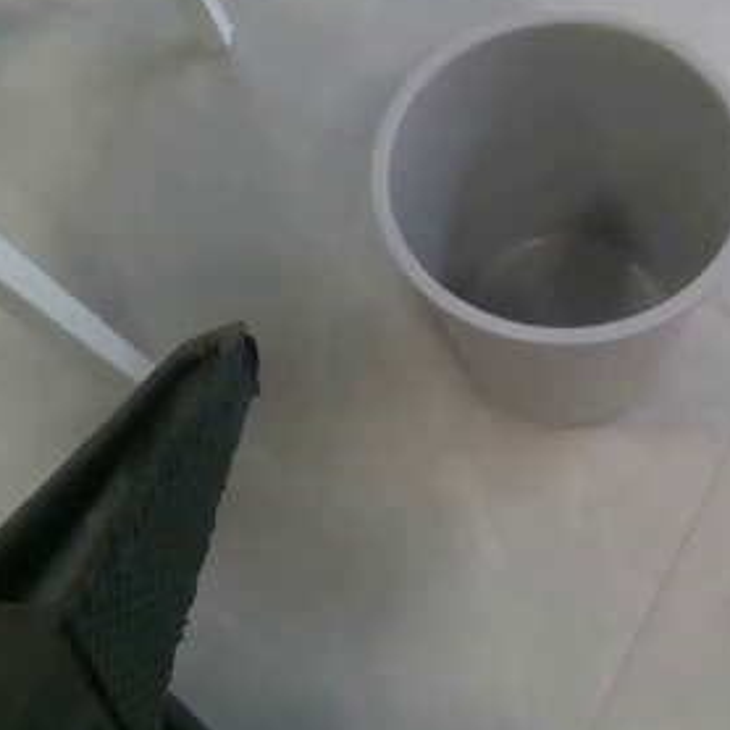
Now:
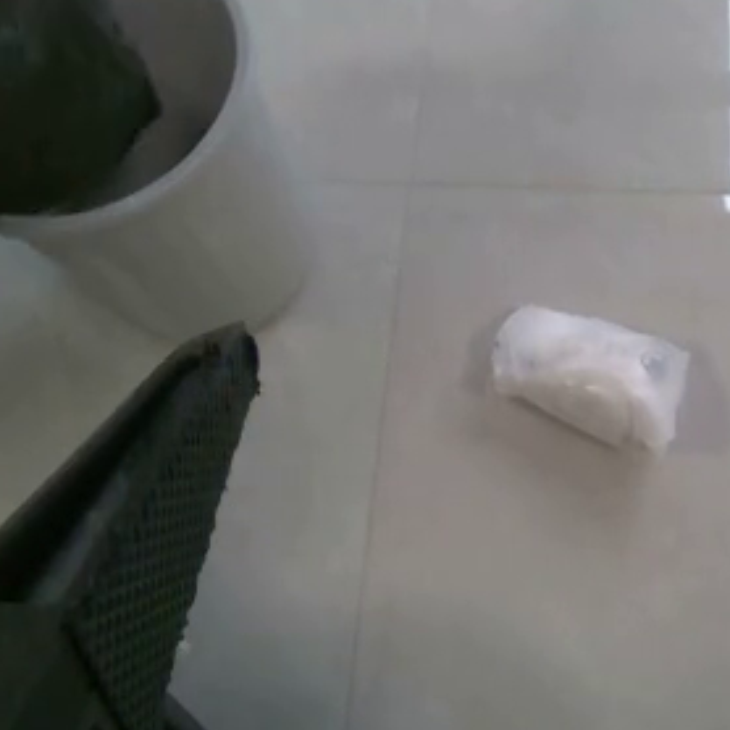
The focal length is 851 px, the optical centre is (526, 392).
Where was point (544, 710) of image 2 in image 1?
out of view
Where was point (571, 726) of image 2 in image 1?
out of view
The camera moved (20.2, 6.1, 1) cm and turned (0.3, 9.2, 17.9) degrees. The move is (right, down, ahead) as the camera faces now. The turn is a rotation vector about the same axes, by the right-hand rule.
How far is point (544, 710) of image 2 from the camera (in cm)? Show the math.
Same point in image 1: out of view, so can't triangulate
Depth by eye ≈ 69.9 cm
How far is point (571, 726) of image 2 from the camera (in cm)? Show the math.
Same point in image 1: out of view, so can't triangulate
Depth by eye ≈ 69.4 cm
